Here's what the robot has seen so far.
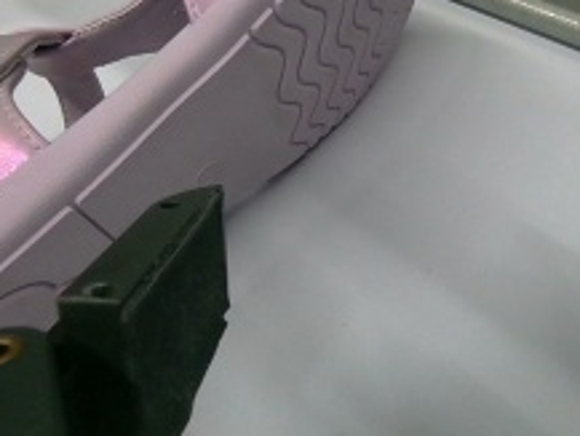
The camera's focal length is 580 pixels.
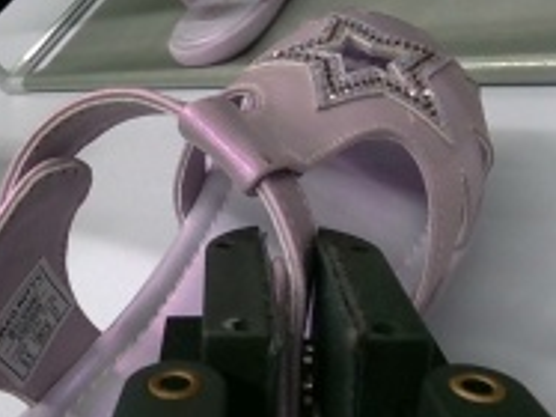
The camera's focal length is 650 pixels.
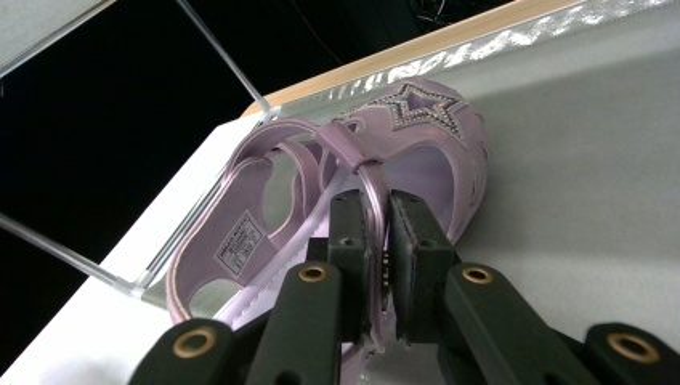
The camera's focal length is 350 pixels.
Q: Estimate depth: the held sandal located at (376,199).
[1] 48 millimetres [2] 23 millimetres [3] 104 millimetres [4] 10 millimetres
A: [3]
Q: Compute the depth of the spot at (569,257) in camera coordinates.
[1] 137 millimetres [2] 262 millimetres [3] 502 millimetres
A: [1]
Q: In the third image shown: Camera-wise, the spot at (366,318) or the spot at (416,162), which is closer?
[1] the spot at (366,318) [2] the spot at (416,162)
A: [1]
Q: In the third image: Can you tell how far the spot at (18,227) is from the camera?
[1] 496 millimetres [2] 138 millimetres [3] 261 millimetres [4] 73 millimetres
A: [3]
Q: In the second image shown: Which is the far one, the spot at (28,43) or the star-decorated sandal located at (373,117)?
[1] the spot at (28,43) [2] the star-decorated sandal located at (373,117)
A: [1]
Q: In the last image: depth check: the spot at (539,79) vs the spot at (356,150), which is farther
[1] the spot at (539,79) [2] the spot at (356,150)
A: [1]
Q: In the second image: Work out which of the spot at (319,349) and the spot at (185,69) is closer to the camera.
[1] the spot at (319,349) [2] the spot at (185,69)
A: [1]
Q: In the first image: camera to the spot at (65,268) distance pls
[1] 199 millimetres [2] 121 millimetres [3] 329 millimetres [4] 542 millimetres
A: [2]
